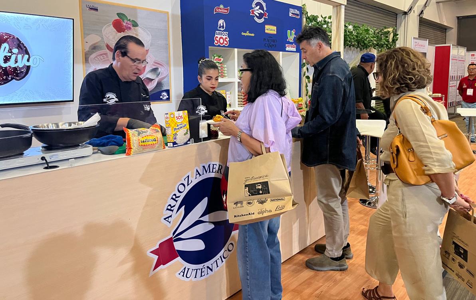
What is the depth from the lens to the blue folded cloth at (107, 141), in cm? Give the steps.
Edges: (86, 143), (123, 142)
Actual span across the view ≈ 18.8 cm
Apparent span = √((123 − 86)² + (143 − 142)²) = 37 px
Focal length ≈ 360 px
Depth = focal length × actual span / apparent span = 360 × 18.8 / 37 = 182.9 cm
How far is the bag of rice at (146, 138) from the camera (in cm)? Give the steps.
Edges: (126, 142), (163, 137)
Actual span across the view ≈ 18.8 cm
Apparent span = √((163 − 126)² + (142 − 137)²) = 37 px
Depth = focal length × actual span / apparent span = 360 × 18.8 / 37 = 182.9 cm
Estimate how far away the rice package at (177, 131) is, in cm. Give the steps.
Edges: (175, 111), (178, 146)
Actual span across the view ≈ 18.9 cm
Apparent span = √((178 − 175)² + (146 − 111)²) = 35 px
Depth = focal length × actual span / apparent span = 360 × 18.9 / 35 = 194.4 cm
